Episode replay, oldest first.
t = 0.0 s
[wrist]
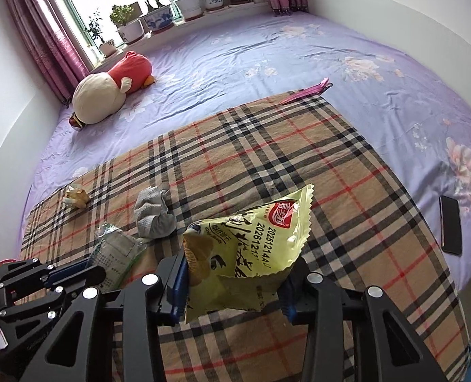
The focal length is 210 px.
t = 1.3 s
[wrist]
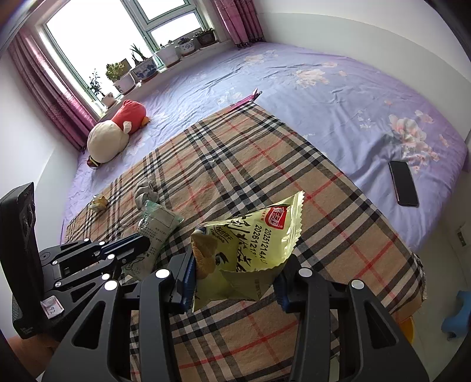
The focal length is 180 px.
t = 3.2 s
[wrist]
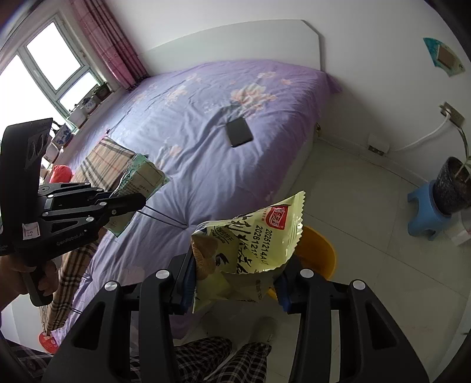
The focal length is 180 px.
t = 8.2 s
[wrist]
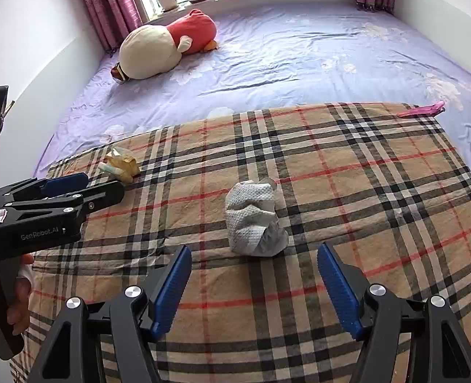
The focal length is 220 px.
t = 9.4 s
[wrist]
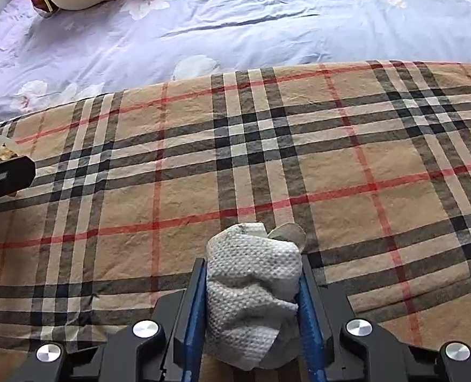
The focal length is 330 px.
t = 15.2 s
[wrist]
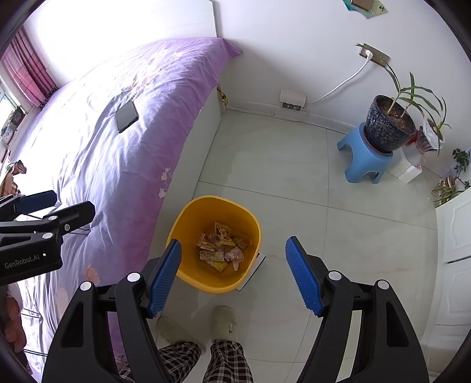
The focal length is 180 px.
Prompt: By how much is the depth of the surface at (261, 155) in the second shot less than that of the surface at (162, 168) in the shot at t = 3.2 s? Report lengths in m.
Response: 0.449 meters

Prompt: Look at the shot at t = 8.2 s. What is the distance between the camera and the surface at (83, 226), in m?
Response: around 0.195 meters

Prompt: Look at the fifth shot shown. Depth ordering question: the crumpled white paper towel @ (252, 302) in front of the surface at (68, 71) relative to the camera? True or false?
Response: true

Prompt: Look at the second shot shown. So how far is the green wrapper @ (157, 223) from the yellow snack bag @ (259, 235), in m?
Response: around 0.138 meters

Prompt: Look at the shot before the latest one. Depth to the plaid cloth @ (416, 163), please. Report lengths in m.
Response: around 0.145 meters

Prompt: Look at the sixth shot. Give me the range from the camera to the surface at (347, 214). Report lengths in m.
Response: around 0.774 meters

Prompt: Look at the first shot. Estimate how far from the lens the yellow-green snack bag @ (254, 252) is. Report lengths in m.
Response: around 0.089 meters

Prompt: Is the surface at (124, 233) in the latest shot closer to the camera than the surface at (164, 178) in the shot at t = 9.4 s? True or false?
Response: false

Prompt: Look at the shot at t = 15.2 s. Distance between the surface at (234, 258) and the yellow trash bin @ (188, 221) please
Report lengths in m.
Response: around 0.201 meters

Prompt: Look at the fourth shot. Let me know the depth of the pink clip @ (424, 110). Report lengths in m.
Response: around 0.184 meters

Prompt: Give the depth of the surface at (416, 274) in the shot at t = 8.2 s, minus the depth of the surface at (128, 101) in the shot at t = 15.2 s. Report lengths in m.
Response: -0.400 meters

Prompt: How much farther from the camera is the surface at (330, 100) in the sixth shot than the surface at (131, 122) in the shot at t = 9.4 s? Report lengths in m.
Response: 0.608 meters

